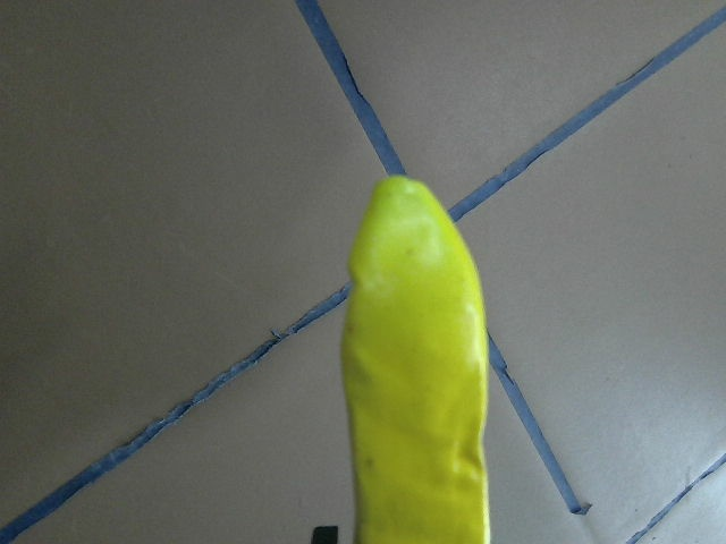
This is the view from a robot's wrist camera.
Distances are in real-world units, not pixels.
Query: Pixel (497, 60) and pixel (342, 280): distance? No need to be exact. Don't use digits.
Result: sixteen centimetres
Query: Tell me how far into the scene pixel (342, 280) sits, measured from the camera. No need to be exact. Don't use digits.
Result: thirty-one centimetres
Query: Compare the depth of pixel (125, 433) and pixel (90, 64); which is closer to the camera?
Result: pixel (90, 64)
